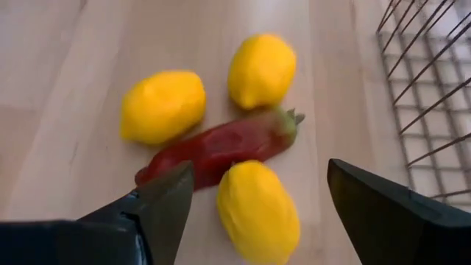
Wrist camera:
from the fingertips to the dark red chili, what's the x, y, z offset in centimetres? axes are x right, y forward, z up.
0.4, 6.7, 1.5
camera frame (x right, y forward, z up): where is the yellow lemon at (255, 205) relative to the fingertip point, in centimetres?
0.2, 3.4, -2.5
